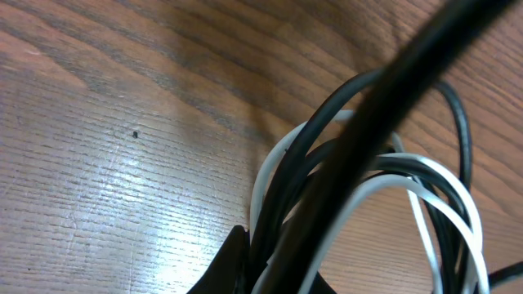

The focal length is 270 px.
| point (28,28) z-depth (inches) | 4.8 |
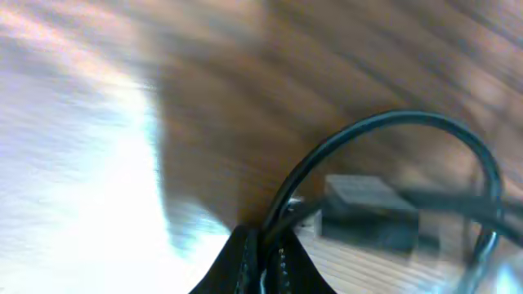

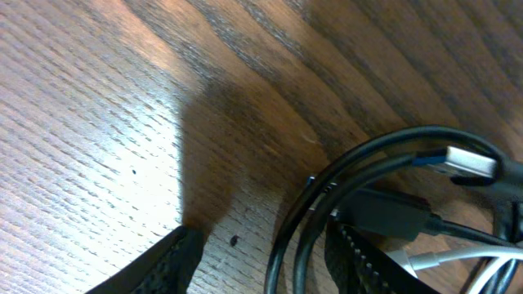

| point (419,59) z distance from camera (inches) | 3.2 |
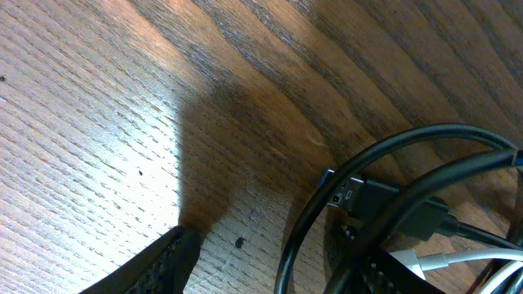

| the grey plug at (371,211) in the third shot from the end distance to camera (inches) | 3.7 |
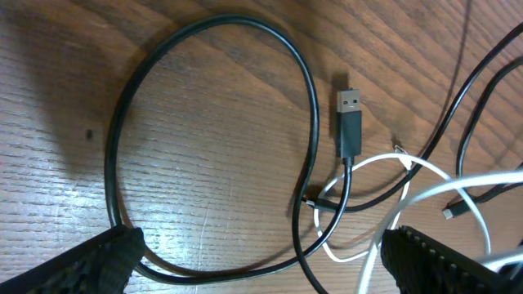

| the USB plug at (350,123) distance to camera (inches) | 6.4 |
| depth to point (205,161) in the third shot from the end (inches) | 3.5 |
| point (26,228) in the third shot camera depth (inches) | 3.6 |
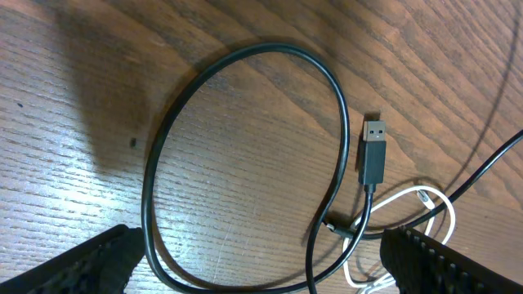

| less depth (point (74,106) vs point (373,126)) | point (74,106) |
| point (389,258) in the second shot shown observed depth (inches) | 4.1 |
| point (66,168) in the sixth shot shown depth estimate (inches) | 4.6 |
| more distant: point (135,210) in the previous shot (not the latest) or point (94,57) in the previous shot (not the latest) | point (135,210) in the previous shot (not the latest) |
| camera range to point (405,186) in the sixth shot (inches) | 7.7 |
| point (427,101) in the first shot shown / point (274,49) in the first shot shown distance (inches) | 4.7 |
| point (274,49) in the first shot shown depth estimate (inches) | 6.0 |
